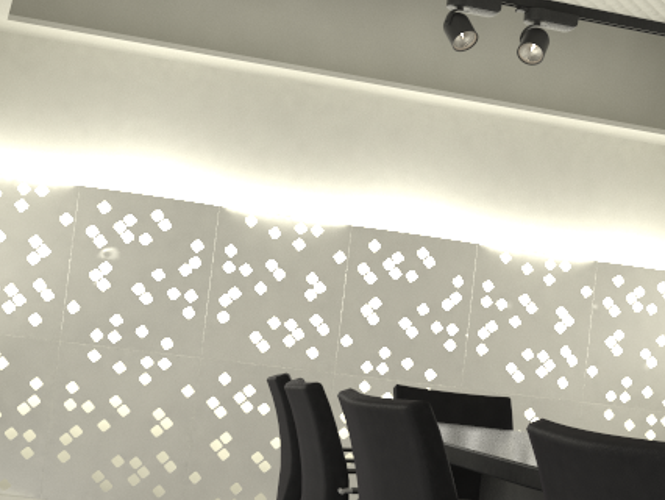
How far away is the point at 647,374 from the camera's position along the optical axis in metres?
6.45

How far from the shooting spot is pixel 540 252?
630 cm

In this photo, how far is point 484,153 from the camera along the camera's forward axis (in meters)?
6.42

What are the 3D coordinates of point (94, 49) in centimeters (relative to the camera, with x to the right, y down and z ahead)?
(-102, -86, 593)

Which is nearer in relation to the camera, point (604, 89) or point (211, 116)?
point (211, 116)

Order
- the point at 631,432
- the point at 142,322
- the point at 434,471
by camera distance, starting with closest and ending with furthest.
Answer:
the point at 434,471 < the point at 142,322 < the point at 631,432

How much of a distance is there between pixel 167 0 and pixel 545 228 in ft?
6.64

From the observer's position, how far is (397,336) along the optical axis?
6.11 m

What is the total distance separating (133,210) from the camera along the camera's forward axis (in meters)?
5.79

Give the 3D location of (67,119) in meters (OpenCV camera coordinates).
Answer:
(-1.12, -0.55, 5.88)

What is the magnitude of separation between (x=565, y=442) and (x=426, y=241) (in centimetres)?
437

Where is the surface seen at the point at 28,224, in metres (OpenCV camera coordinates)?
(-1.25, -0.11, 5.69)

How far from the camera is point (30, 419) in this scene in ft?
18.5

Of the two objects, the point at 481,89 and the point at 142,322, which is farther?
the point at 481,89

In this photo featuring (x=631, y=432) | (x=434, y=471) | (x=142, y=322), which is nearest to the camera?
(x=434, y=471)

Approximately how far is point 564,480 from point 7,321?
4124 millimetres

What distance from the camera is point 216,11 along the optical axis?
6090 millimetres

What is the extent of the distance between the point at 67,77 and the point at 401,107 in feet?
4.93

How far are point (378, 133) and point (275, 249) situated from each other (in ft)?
2.47

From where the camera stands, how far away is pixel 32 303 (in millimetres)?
5660

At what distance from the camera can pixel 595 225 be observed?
656cm

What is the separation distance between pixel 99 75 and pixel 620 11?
7.55ft

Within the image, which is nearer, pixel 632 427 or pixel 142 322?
pixel 142 322
